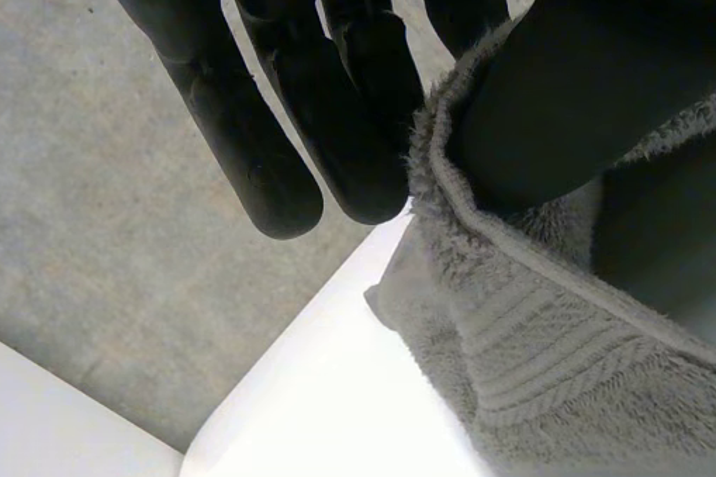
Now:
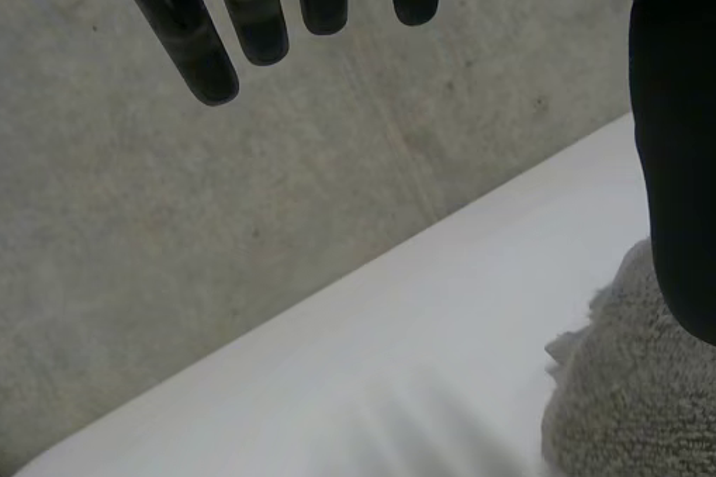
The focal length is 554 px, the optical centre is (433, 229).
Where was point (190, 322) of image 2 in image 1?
[288, 269]
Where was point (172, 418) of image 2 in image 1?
[305, 354]
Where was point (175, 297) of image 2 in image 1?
[265, 249]
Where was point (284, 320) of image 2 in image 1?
[375, 237]
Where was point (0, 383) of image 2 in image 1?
[145, 372]
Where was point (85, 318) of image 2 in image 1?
[193, 294]
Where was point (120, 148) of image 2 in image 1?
[160, 122]
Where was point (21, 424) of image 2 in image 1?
[177, 402]
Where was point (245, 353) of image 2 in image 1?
[350, 278]
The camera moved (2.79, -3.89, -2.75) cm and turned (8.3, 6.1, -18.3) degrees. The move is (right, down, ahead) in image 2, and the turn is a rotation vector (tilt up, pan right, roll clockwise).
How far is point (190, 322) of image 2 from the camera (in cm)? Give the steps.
Match in image 1: (288, 269)
Lens distortion: small
Without the rotation = (288, 269) rotated by (-8.3, -6.1, 18.3) degrees = (202, 292)
Parallax in y = 292 − 322 = -30 px
Pixels from centre = 292 − 229 = 63 px
Depth = (focal length × move down − pixels from centre × move ahead) / parallax = (554 × (-3.89) − 63 × (-2.75)) / (-30) = (-2155.06 − (-173.25)) / (-30) = -1981.81 / (-30) = 66.1 cm
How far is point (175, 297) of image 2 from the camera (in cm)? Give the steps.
Match in image 1: (265, 249)
Lens distortion: small
Without the rotation = (265, 249) rotated by (-8.3, -6.1, 18.3) degrees = (187, 265)
Parallax in y = 265 − 297 = -32 px
Pixels from centre = 265 − 229 = 36 px
Depth = (focal length × move down − pixels from centre × move ahead) / parallax = (554 × (-3.89) − 36 × (-2.75)) / (-32) = (-2155.06 − (-99)) / (-32) = -2056.06 / (-32) = 64.3 cm
